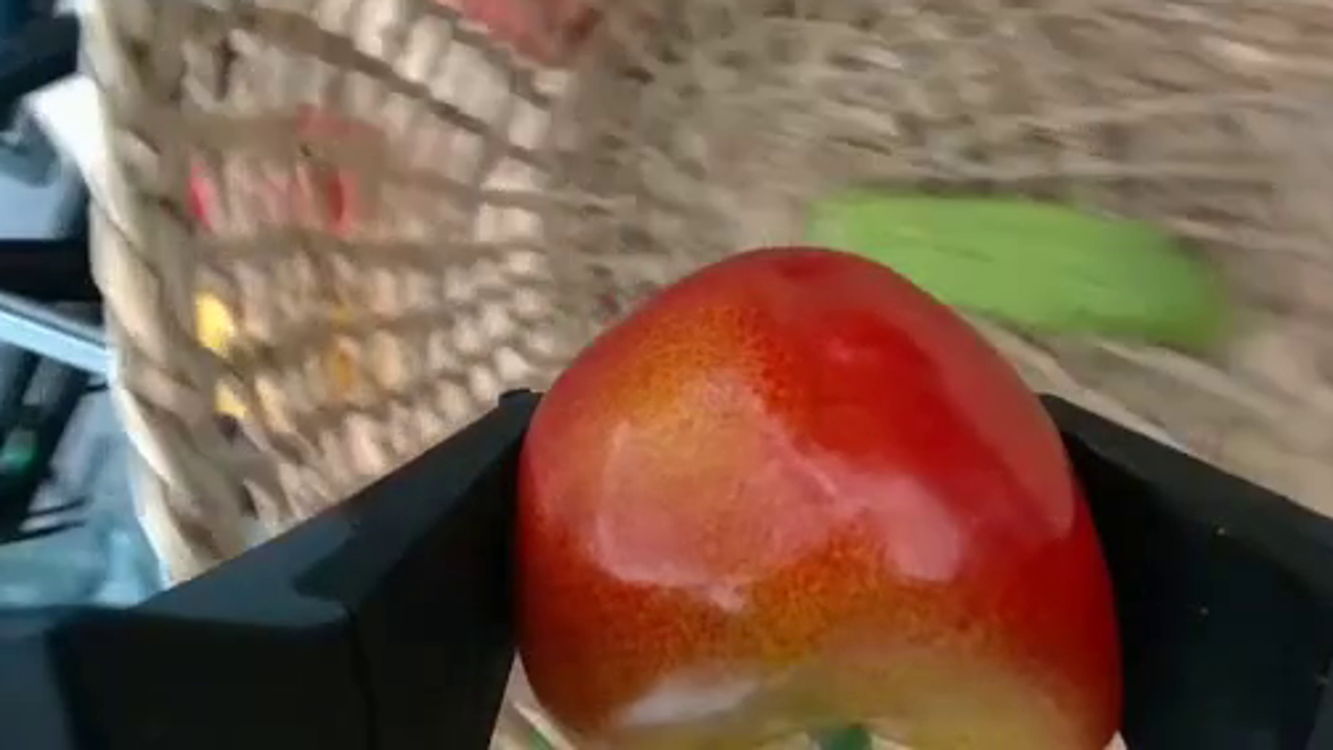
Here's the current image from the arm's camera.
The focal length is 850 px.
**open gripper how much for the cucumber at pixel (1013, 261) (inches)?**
1.5in

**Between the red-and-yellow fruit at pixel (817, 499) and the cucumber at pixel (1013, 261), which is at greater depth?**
the cucumber

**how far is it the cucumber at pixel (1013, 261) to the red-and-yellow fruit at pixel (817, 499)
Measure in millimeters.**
210mm

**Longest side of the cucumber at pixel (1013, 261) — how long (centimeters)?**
13.1cm

